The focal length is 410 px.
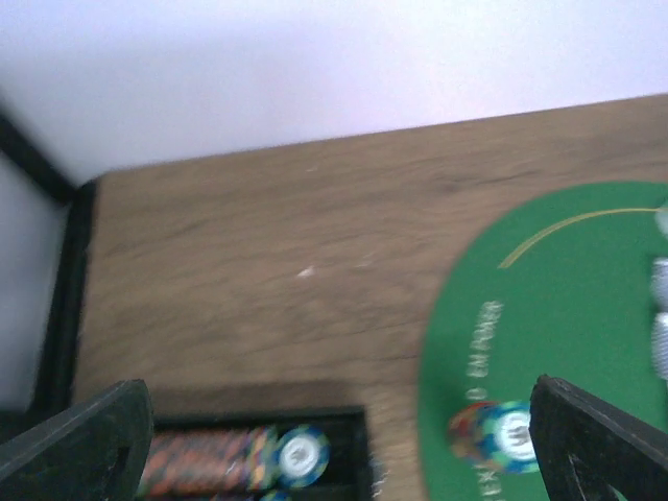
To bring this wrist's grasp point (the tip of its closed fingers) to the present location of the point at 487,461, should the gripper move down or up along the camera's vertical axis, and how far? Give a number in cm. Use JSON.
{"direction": "down", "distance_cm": 9.5}

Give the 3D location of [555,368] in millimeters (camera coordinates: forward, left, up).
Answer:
(345, -185, -98)

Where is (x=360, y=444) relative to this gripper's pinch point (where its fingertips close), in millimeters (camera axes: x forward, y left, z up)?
(199, -16, -102)

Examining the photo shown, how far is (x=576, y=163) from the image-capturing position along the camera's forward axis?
449mm

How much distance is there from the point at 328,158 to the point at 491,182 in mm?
180

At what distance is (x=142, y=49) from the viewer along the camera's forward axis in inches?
13.76

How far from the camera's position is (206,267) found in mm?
400

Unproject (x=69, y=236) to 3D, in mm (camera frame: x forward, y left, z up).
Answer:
(447, 297, 19)

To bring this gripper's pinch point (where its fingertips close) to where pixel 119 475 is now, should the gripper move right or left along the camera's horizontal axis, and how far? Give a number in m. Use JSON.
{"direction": "left", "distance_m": 0.045}

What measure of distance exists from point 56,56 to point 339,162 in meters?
0.27

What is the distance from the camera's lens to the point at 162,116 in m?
0.41

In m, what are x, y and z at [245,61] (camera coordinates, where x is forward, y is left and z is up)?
(0.376, 0.086, 0.179)

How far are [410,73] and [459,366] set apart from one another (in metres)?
0.29

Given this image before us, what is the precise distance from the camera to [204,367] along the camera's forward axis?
35.4cm

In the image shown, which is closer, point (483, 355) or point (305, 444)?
point (305, 444)

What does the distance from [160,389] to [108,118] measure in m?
0.27

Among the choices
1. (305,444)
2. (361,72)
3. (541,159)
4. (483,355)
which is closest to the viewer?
(305,444)

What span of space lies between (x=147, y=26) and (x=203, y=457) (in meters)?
0.34

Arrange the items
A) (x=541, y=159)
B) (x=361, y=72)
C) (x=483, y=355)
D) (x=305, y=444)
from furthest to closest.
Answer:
1. (x=541, y=159)
2. (x=361, y=72)
3. (x=483, y=355)
4. (x=305, y=444)

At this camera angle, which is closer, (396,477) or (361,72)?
(396,477)

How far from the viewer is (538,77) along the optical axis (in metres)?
0.45

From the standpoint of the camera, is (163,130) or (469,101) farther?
(469,101)

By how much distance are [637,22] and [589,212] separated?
0.19 metres

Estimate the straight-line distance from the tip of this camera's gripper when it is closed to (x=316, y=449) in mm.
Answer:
235

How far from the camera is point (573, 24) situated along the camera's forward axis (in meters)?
0.40

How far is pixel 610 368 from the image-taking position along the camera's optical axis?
343mm

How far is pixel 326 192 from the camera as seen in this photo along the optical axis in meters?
0.44
